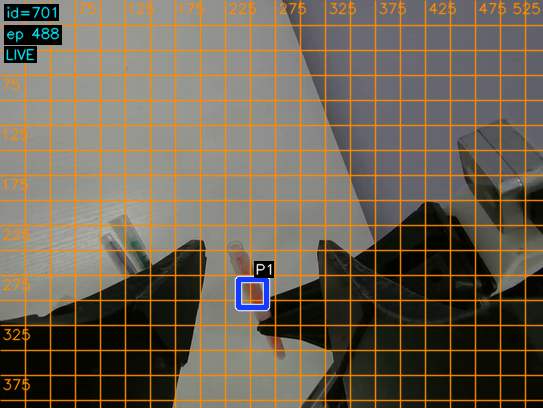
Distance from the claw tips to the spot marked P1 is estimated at 55 millimeters.
